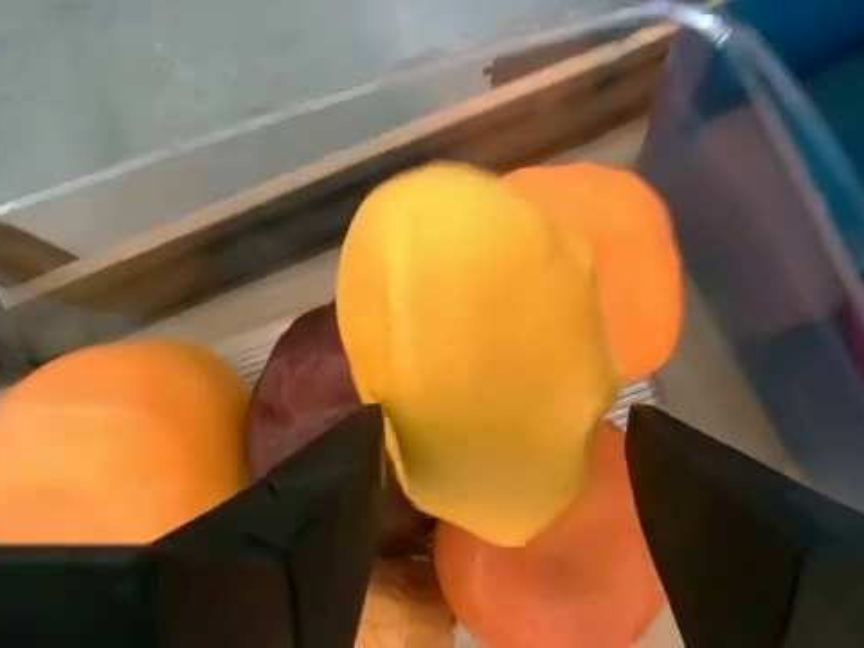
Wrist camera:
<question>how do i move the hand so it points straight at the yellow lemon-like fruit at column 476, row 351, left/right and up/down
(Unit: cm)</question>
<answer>Left by 0.5cm, then up by 1.6cm.</answer>
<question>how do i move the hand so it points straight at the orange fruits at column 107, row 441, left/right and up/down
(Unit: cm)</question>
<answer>Left by 9.8cm, then down by 2.3cm.</answer>
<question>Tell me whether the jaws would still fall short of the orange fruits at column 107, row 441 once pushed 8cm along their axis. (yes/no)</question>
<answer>No.</answer>
